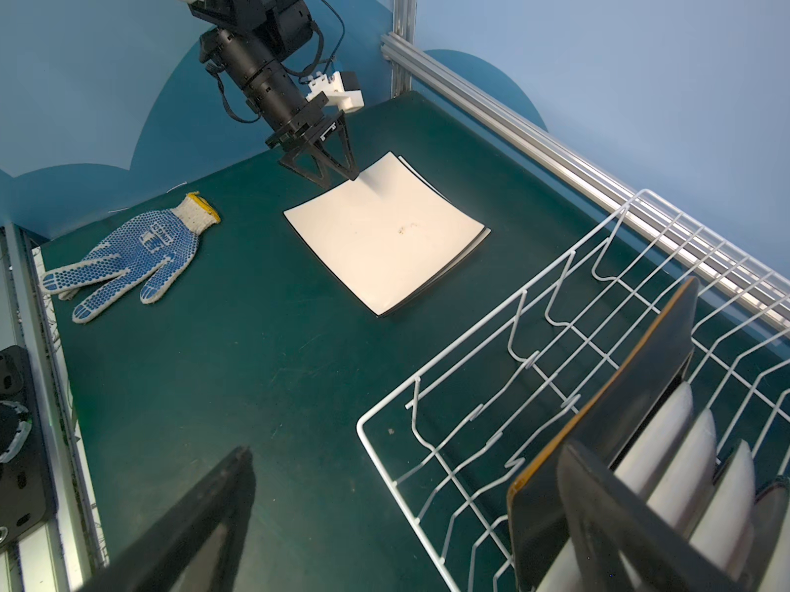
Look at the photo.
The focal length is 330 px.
sideways move needed to align with the black square plate at pixel x=630, y=400 in inches? Round it.
Something like 5 in right.
how much further does the gripper need to advance to be level with the black square plate at pixel x=630, y=400
(in inches) Round it.
About 3 in along the axis.
